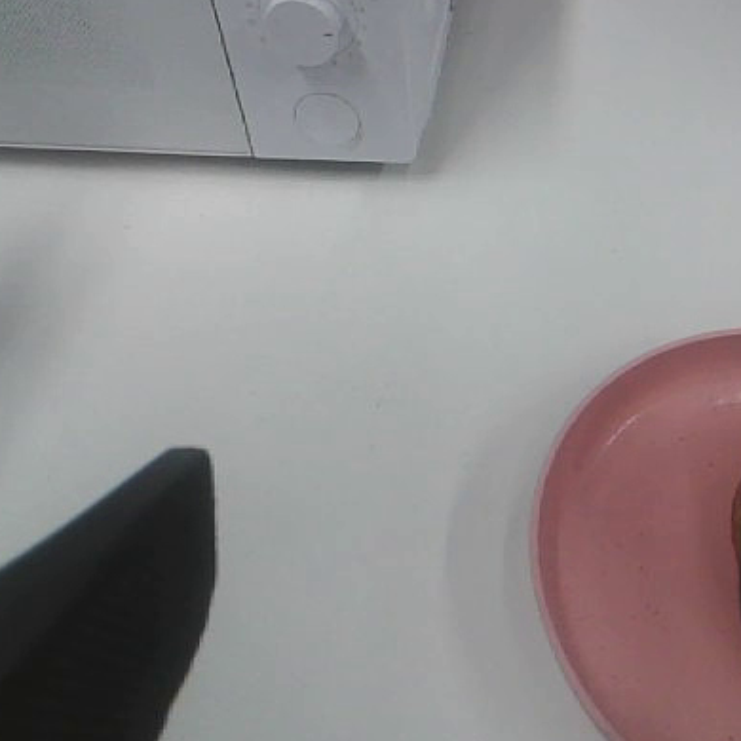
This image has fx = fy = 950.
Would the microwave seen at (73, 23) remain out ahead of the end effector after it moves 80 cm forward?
No
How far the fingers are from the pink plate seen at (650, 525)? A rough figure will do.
Approx. 27 cm
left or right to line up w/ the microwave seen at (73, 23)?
Left
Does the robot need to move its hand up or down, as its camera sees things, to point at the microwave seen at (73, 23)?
Up
